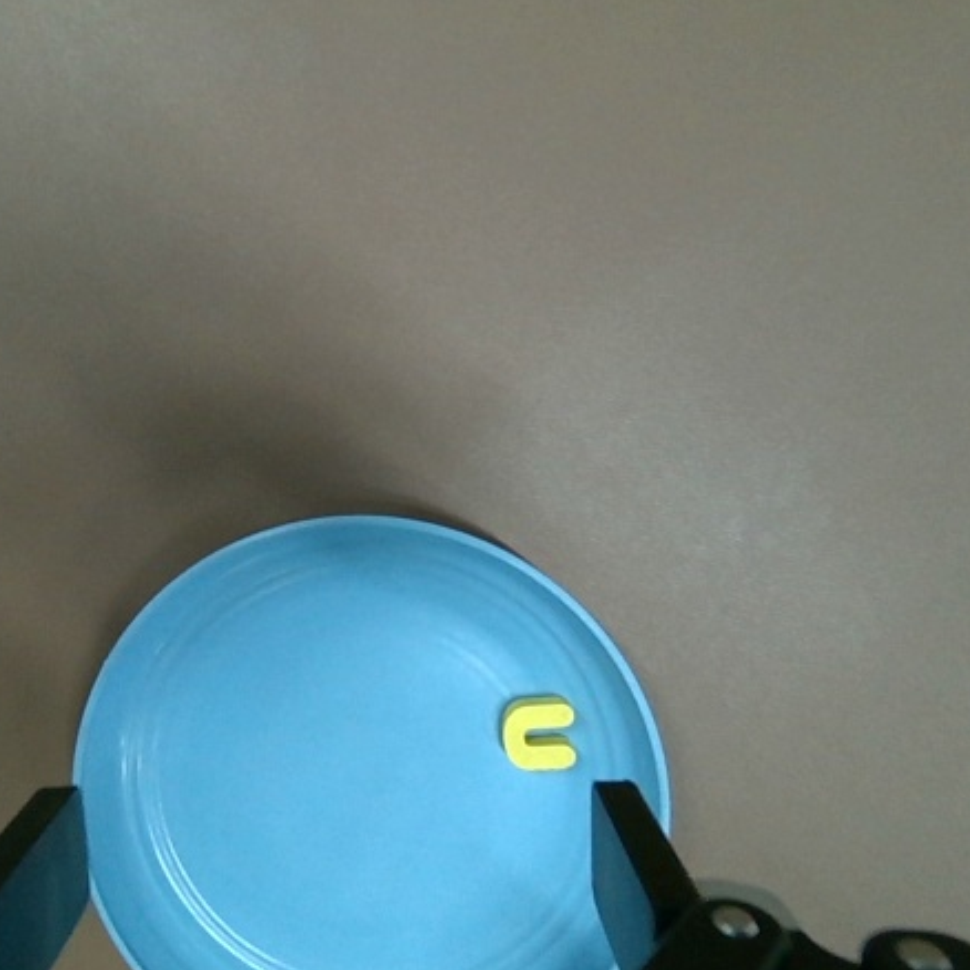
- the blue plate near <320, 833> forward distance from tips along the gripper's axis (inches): 5.1
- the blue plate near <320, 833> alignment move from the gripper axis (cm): left: 1.5, down: 8.0
